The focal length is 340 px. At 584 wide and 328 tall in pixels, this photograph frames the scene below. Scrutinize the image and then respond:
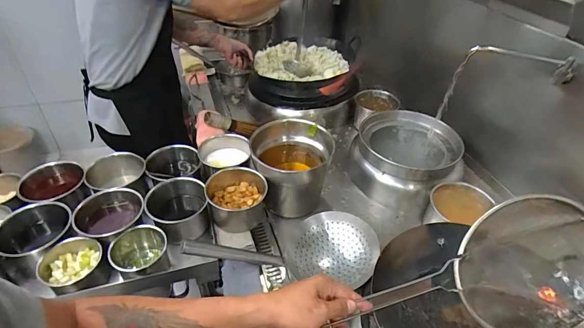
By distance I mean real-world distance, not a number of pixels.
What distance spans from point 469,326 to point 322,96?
88.7 cm

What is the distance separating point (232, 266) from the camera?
0.806m

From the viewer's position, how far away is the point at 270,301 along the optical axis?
407 mm

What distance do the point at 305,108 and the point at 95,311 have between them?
3.277 feet

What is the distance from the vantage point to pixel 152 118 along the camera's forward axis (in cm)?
129.1

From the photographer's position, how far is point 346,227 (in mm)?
904

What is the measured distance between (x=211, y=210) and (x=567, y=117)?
0.967m

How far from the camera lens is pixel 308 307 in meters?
0.408

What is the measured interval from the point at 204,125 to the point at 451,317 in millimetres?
914

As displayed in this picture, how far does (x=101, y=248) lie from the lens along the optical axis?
801mm

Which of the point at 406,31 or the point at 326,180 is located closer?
the point at 326,180

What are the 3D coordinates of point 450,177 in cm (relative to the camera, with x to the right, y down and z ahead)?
(47.9, 4.1, 102.3)

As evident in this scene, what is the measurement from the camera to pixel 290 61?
133.9cm

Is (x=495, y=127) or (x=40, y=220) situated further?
(x=495, y=127)

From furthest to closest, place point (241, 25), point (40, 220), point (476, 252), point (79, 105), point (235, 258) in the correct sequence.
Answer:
point (79, 105) > point (241, 25) > point (40, 220) > point (235, 258) > point (476, 252)

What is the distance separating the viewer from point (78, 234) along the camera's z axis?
2.620ft

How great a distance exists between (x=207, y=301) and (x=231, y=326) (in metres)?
0.043

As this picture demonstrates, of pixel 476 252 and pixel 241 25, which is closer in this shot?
pixel 476 252

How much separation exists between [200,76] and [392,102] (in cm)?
89.1

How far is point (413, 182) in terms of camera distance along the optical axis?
3.357 feet

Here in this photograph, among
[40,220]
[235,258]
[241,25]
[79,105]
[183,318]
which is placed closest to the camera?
[183,318]

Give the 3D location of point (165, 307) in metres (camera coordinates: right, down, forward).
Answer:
(-0.154, 0.175, 0.412)

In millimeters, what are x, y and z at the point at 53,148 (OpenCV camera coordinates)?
(-1665, -105, 2363)
